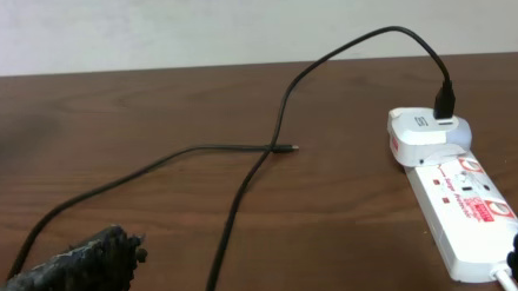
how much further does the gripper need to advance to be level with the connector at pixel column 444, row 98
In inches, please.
9.8
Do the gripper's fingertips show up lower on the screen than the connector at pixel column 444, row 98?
yes
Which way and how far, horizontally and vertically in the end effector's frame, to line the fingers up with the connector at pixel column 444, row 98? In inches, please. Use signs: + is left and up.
[-4.5, -2.1]
